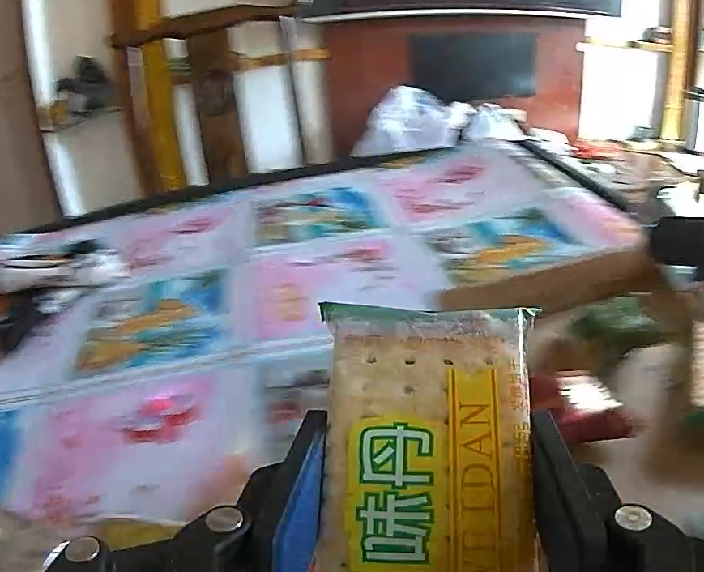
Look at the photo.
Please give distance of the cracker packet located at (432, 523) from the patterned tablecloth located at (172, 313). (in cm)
33.2 cm.
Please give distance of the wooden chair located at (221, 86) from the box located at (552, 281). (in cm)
96.3 cm.
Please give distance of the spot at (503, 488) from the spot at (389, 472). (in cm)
2.4 cm.
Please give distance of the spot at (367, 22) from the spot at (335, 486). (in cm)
164.2 cm.
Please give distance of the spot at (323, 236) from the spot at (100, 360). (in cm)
23.1 cm.
